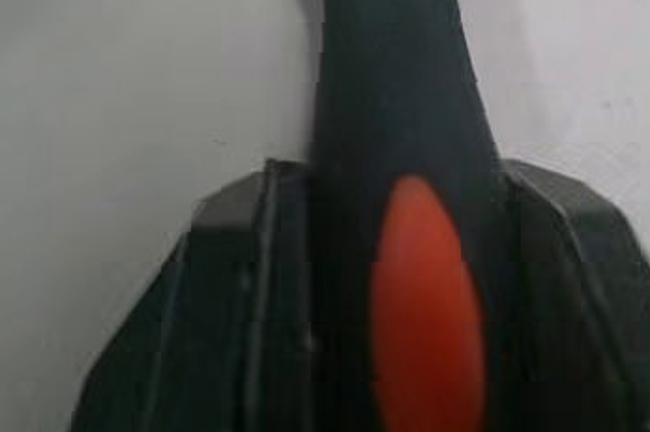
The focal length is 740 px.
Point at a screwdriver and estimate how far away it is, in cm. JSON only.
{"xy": [413, 272], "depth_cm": 7.6}
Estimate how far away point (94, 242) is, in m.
0.10
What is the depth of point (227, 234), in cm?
7.0
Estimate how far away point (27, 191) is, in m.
0.10
